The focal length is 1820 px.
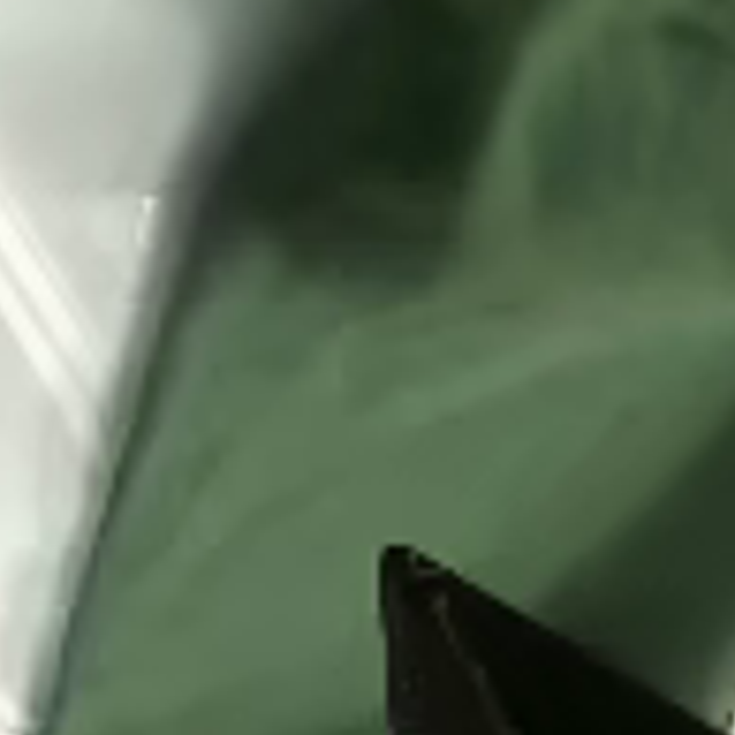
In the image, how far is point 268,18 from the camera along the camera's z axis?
15.9 cm

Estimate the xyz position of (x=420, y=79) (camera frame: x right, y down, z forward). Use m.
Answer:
(0.005, -0.028, 0.180)

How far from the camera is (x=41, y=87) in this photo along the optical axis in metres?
0.148

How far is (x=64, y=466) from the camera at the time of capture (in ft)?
0.645

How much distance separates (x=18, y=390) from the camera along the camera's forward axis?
0.592ft

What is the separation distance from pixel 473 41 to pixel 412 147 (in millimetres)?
14

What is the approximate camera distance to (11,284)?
167mm

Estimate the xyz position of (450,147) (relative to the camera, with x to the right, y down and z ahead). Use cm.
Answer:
(0.9, -2.3, 19.2)

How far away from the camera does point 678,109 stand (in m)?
0.218

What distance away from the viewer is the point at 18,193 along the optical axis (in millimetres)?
157

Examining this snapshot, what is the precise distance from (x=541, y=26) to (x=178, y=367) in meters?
0.052

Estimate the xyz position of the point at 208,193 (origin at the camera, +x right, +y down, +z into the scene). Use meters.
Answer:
(-0.015, -0.017, 0.174)

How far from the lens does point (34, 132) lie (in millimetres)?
152

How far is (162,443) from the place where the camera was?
8.02 inches
